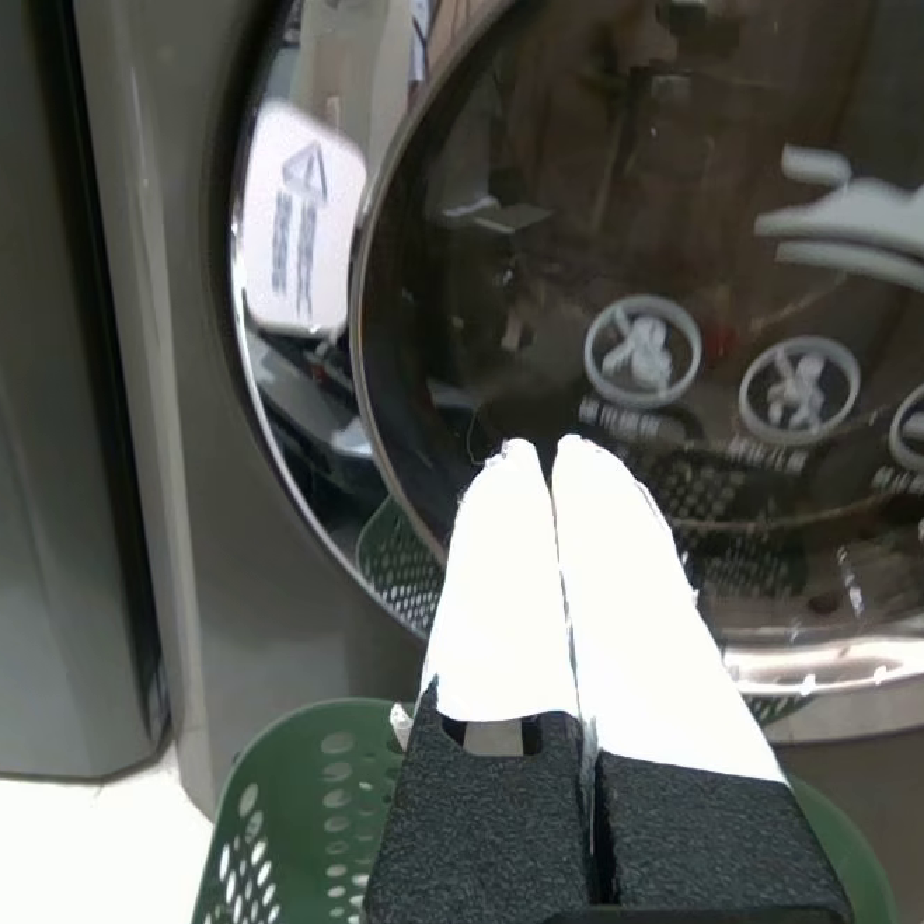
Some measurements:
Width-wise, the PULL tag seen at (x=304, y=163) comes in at 4.7 cm.
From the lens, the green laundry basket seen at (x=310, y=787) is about 59.4 cm away.
